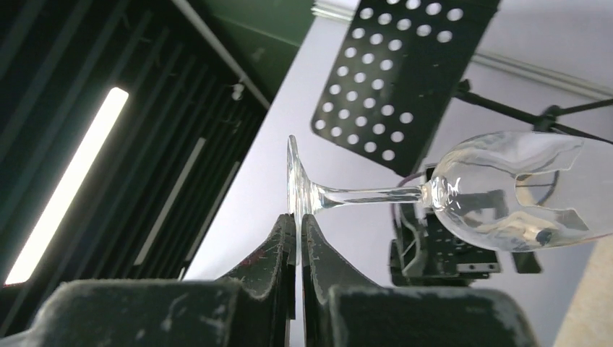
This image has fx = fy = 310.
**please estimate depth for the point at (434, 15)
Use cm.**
61.2

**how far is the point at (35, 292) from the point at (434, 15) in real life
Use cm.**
239.5

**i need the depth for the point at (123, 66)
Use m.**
1.709

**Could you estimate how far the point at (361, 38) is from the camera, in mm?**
674

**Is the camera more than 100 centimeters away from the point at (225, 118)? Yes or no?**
yes

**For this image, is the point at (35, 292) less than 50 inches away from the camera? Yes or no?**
no

